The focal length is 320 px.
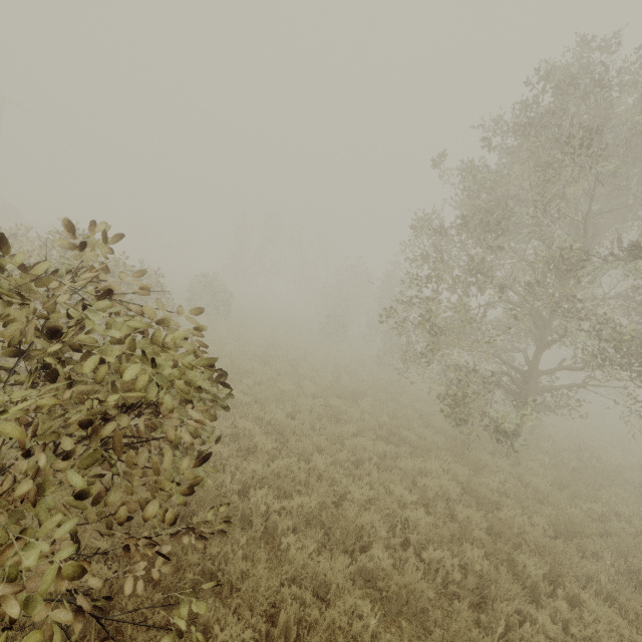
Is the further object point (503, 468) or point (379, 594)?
point (503, 468)

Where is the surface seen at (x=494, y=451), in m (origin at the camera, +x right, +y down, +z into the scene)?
(5.83, 4.41, 10.82)

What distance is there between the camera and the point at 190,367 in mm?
2473

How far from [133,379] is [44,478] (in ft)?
2.58

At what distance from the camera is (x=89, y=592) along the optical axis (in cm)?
332

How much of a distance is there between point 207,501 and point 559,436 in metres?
15.0

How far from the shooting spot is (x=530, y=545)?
5.89 metres

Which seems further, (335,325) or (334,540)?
(335,325)

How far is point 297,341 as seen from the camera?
18.6m

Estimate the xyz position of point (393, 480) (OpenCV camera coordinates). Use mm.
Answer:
(1525, 3355, 6730)

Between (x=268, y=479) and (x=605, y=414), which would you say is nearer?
(x=268, y=479)

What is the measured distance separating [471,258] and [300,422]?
6.57 m

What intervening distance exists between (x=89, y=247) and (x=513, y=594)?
22.4 feet

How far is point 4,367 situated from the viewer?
2867 millimetres

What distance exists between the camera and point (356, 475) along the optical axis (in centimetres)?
680

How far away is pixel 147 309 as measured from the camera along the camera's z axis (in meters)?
2.70

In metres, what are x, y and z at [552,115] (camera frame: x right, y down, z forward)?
(5.19, -4.61, 7.21)

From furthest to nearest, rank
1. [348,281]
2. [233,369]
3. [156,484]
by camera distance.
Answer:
[348,281] > [233,369] > [156,484]

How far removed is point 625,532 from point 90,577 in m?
10.2

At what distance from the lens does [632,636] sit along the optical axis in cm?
436

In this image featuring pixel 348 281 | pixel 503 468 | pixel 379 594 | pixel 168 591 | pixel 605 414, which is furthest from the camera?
pixel 348 281
